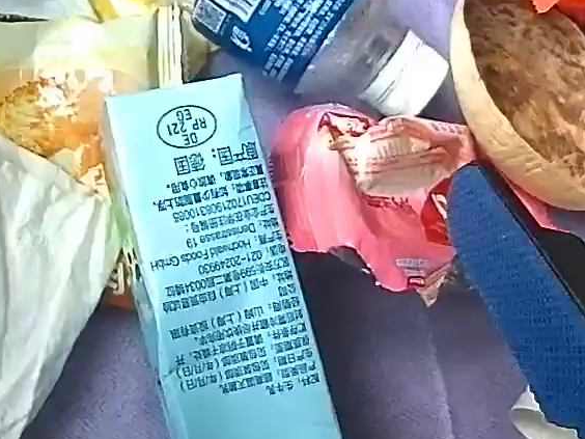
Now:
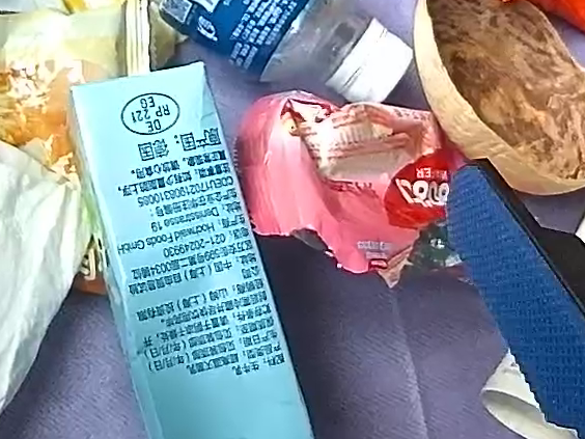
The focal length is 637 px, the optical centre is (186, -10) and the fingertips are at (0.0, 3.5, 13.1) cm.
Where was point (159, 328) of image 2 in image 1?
[192, 346]
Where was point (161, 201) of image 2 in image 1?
[196, 217]
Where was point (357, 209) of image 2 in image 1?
[395, 225]
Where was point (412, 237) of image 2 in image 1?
[449, 254]
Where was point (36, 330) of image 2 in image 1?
[62, 346]
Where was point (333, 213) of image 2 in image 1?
[372, 229]
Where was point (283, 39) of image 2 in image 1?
[319, 51]
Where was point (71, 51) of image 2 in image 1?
[101, 60]
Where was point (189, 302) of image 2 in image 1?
[223, 320]
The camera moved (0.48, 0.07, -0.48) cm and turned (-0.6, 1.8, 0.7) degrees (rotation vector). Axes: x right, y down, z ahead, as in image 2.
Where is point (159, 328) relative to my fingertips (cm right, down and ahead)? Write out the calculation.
Same point in image 1: (192, 346)
Lens distortion: too large to triangulate
Depth ≈ 14.2 cm
Right of the camera ≈ -0.7 cm
Down from the camera ≈ 8.4 cm
From the fingertips = (right, down, depth) − fingertips = (-0.7, 8.4, 14.2) − (0.0, 3.5, 13.1) = (-0.7, 4.9, 1.1) cm
Between the fingers? no
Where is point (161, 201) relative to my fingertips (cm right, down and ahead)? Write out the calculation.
Same point in image 1: (196, 217)
Lens distortion: too large to triangulate
Depth ≈ 15.4 cm
Right of the camera ≈ -0.6 cm
Down from the camera ≈ 5.3 cm
From the fingertips = (right, down, depth) − fingertips = (-0.6, 5.3, 15.4) − (0.0, 3.5, 13.1) = (-0.6, 1.8, 2.3) cm
Between the fingers? no
